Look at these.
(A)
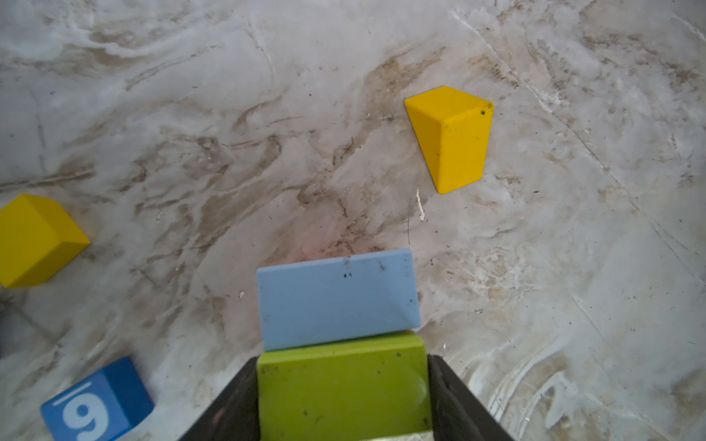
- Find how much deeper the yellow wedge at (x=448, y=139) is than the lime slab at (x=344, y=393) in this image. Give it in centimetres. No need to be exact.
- 4 centimetres.
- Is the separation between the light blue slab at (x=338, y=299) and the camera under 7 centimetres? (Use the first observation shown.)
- No.
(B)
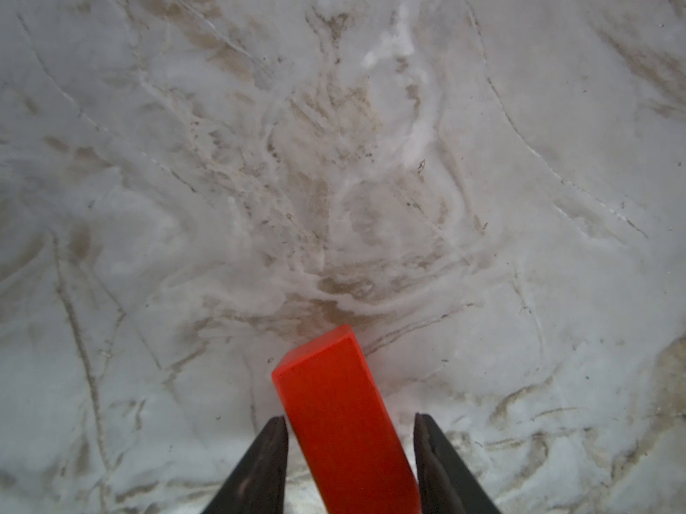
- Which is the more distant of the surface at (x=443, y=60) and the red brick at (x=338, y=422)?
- The surface at (x=443, y=60).
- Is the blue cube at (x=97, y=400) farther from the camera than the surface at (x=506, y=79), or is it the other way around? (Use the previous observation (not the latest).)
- The surface at (x=506, y=79).
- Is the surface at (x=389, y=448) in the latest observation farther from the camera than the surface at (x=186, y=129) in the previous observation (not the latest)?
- No.
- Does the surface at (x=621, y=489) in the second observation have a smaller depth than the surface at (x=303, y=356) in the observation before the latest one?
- No.
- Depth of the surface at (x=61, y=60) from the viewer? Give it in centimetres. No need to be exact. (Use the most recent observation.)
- 13 centimetres.
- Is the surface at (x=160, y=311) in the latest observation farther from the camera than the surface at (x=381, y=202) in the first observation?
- No.
